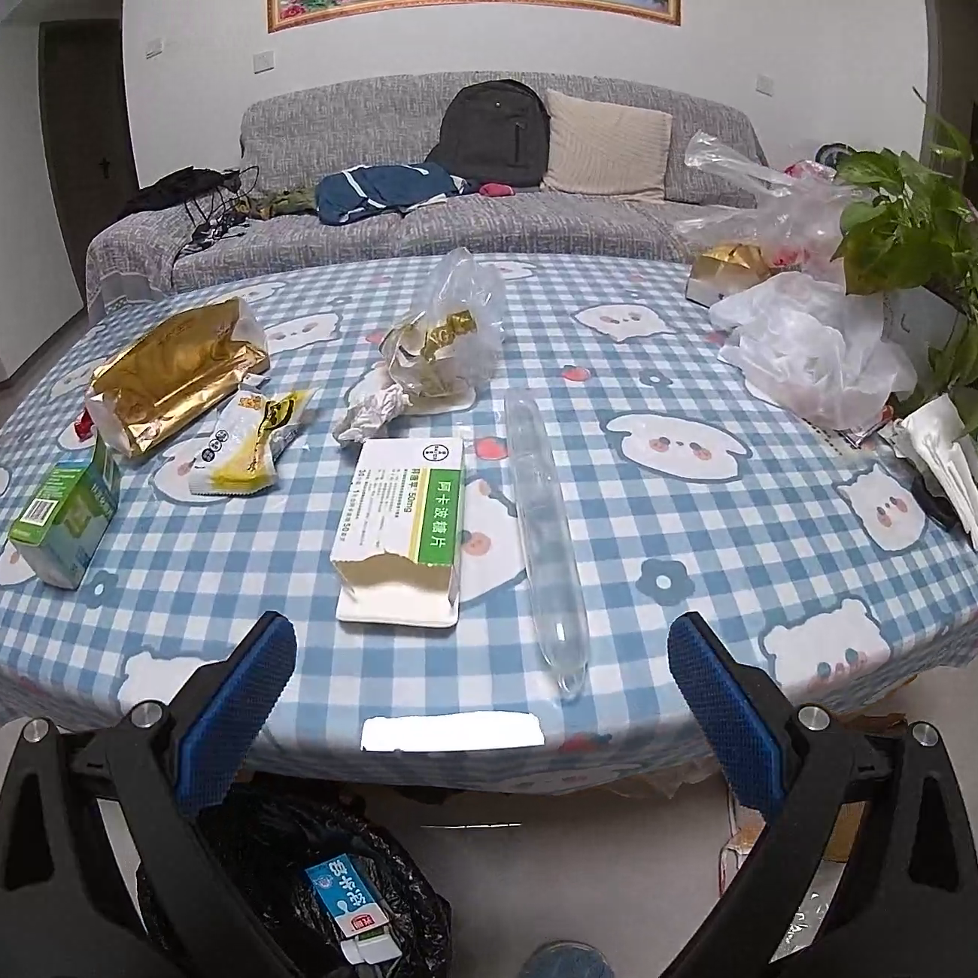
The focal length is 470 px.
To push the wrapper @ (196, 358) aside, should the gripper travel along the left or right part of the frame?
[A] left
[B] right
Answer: [A] left
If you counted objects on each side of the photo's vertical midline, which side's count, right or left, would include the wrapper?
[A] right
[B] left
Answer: [B] left
